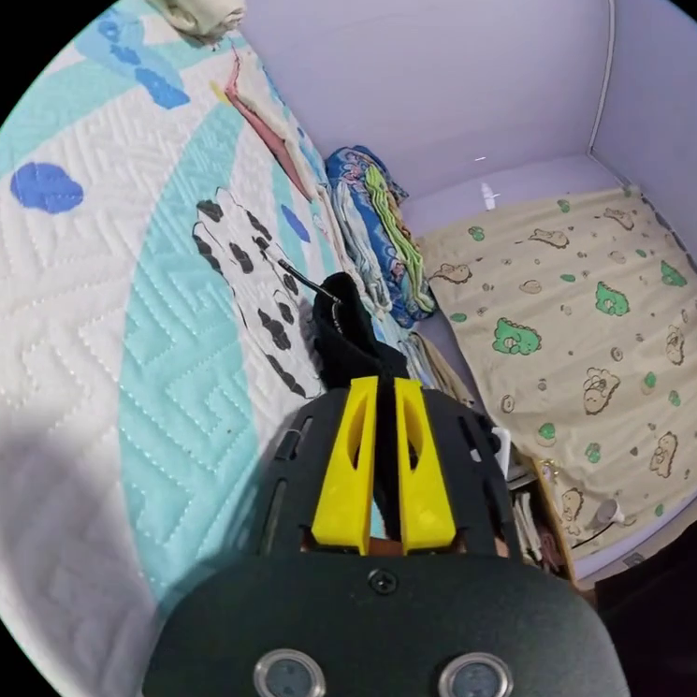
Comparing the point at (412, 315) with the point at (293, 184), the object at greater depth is the point at (412, 315).
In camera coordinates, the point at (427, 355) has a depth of 1.5 m.
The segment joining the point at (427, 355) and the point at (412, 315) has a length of 0.5 m.
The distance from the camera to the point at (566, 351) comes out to 1.5 m.
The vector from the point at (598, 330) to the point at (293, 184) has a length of 2.1 m.
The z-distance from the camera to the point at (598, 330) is 1.4 m.
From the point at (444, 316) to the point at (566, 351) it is 1.0 m.
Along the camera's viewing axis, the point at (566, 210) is 1.7 m out.
